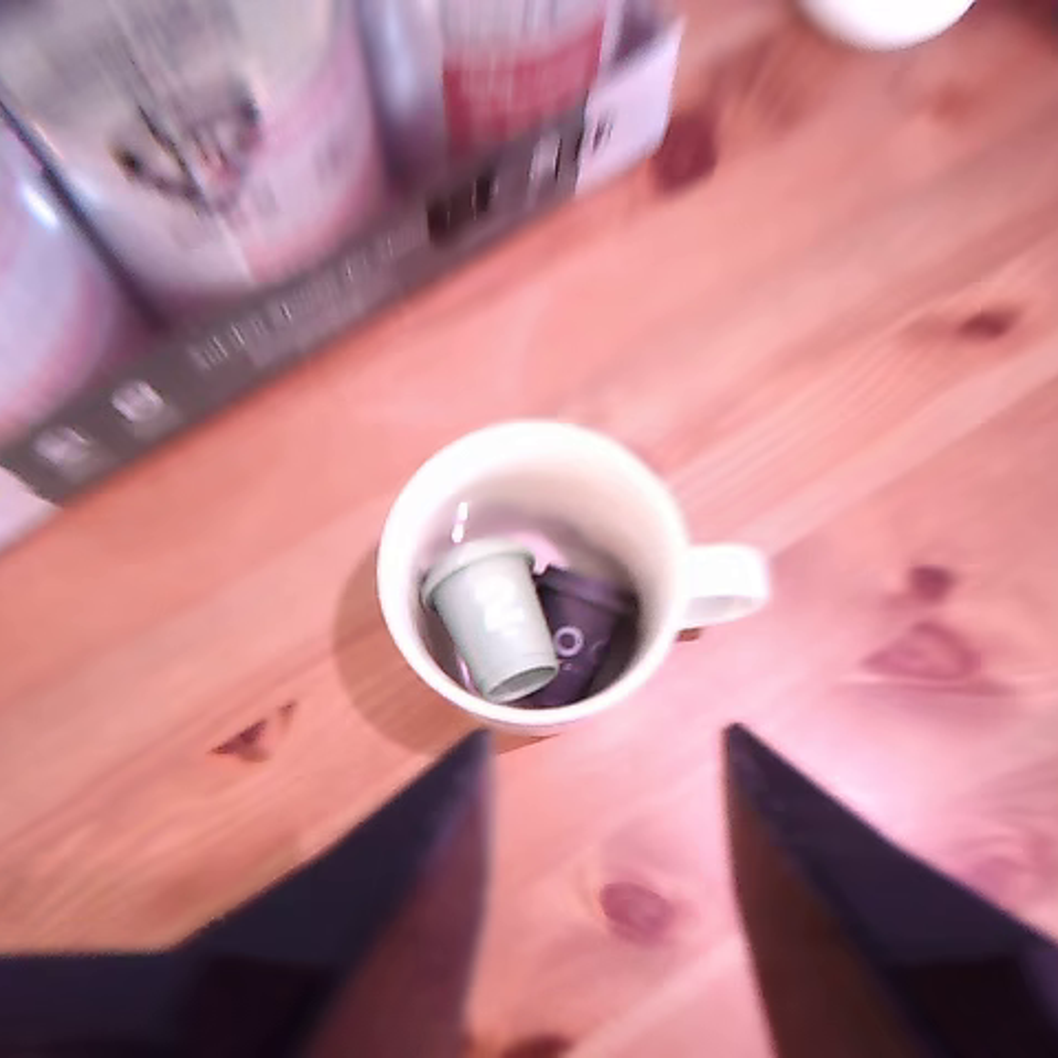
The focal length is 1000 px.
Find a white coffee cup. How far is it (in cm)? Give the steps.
Pixel: (554, 472)
Edges: (413, 479), (657, 668)
Size in the image = sqrt((657 - 413)^2 + (668 - 479)^2) = 309 px
Real size: about 8.2 cm
Distance = focal length * real size / size in the image = 1000 * 8.2 / 309 = 26.5 cm
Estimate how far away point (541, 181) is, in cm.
36.2
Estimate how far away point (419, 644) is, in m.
0.262
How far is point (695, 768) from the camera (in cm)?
32.8
